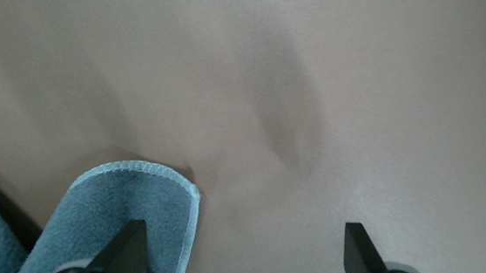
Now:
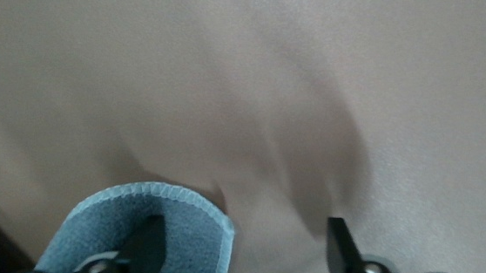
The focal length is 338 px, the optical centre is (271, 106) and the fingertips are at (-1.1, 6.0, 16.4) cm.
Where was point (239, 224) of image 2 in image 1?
[203, 190]
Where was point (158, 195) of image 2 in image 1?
[141, 171]
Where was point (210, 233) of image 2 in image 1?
[181, 199]
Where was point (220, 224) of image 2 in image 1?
[189, 191]
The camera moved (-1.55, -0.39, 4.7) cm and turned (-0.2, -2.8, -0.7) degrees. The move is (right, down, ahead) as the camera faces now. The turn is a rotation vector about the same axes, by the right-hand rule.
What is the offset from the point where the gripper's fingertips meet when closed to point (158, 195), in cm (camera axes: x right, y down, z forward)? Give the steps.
In image 1: (141, 171)
Lens distortion: small
Corrected for the turn = (141, 171) rotated by (0.2, 2.8, 0.7) degrees = (159, 167)
Shift in y = 167 - 195 = -28 px
Pixels from centre = 167 - 106 = 61 px
Depth = (focal length × move down - pixels from centre × move ahead) / shift = (338 × (-0.39) - 61 × 4.7) / (-28) = (-131.82 - 286.7) / (-28) = -418.52 / (-28) = 14.9 cm
Right of the camera = (x - centre x) × depth / focal length = (158 - 271) × 14.9 / 338 = -5.0 cm
Down from the camera = (y - centre y) × depth / focal length = (195 - 106) × 14.9 / 338 = 3.9 cm
From the fingertips = (right, down, depth) - fingertips = (-5.0, 3.9, 14.9) - (-1.1, 6.0, 16.4) = (-3.9, -2.1, -1.5) cm
Between the fingers? no
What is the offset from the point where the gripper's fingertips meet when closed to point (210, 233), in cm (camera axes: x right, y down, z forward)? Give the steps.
In image 1: (181, 199)
Lens distortion: small
Corrected for the turn = (181, 199) rotated by (0.2, 2.8, 0.7) degrees = (197, 196)
Shift in y = 196 - 233 = -37 px
Pixels from centre = 196 - 106 = 90 px
Depth = (focal length × move down - pixels from centre × move ahead) / shift = (338 × (-0.39) - 90 × 4.7) / (-37) = (-131.82 - 423) / (-37) = -554.82 / (-37) = 15.0 cm
Right of the camera = (x - centre x) × depth / focal length = (210 - 271) × 15.0 / 338 = -2.7 cm
Down from the camera = (y - centre y) × depth / focal length = (233 - 106) × 15.0 / 338 = 5.6 cm
From the fingertips = (right, down, depth) - fingertips = (-2.7, 5.6, 15.0) - (-1.1, 6.0, 16.4) = (-1.6, -0.4, -1.4) cm
Between the fingers? yes
